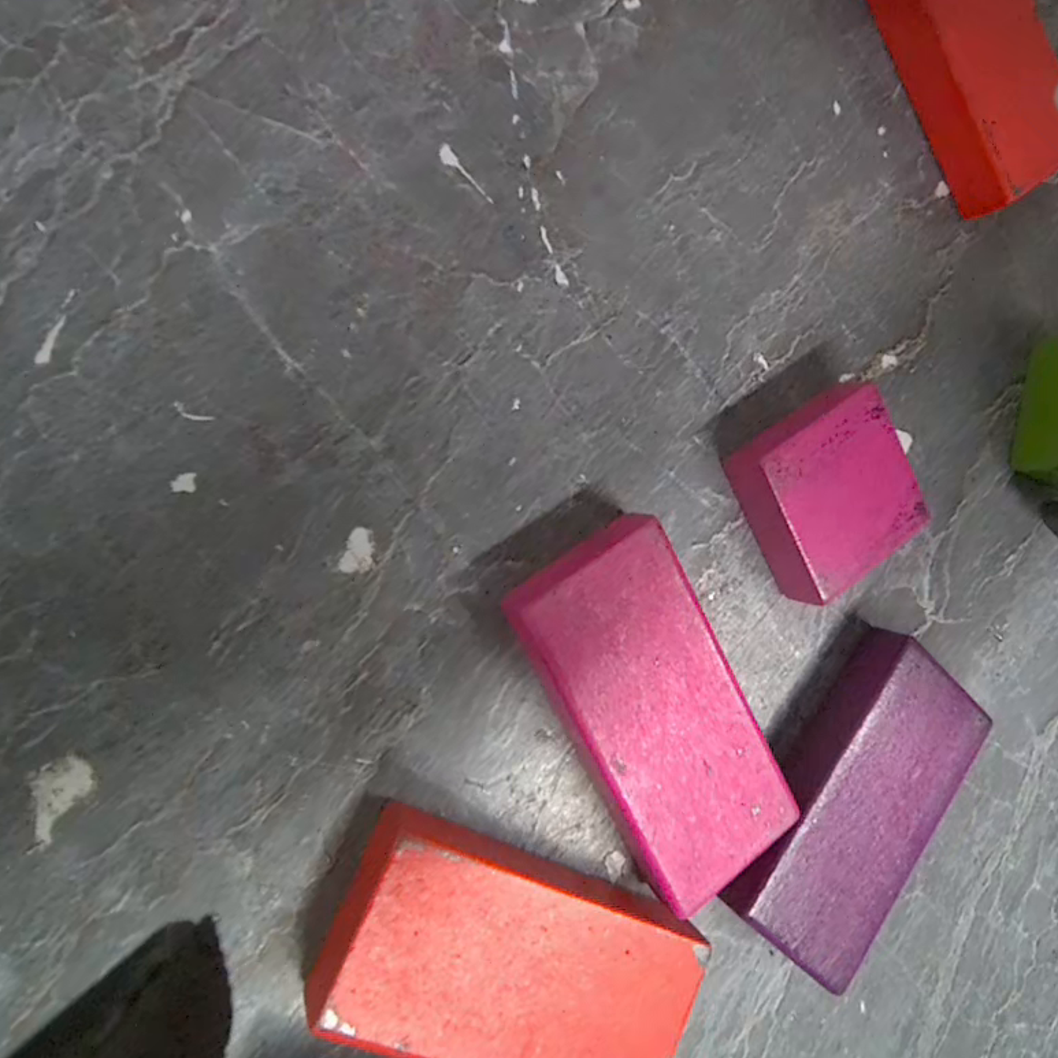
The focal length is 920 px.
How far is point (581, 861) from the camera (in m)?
0.17
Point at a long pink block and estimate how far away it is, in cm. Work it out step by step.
Pixel: (611, 624)
Opposite edges: (572, 550), (744, 866)
Size in pixels = sqrt((744 - 572)^2 + (866 - 550)^2) = 360 px
Actual size ≈ 6.2 cm
Distance = focal length * actual size / size in pixels = 920 * 6.2 / 360 = 15.8 cm
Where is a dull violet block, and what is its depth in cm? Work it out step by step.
Pixel: (894, 739)
Opposite edges: (780, 947), (935, 661)
Size in pixels = sqrt((935 - 780)^2 + (947 - 661)^2) = 325 px
Actual size ≈ 5.9 cm
Distance = focal length * actual size / size in pixels = 920 * 5.9 / 325 = 16.7 cm
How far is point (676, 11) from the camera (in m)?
0.18
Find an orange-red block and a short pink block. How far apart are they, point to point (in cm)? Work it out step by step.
Orange-red block: pixel (511, 972), depth ≈ 14.8 cm
Short pink block: pixel (821, 476), depth ≈ 17.4 cm
Offset across the image ≈ 9.2 cm
Depth offset = 17.4 - 14.8 = 2.6 cm
Distance = sqrt(offset across the image^2 + depth offset^2) = sqrt(9.2^2 + 2.6^2) = 9.6 cm
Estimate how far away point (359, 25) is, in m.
0.15
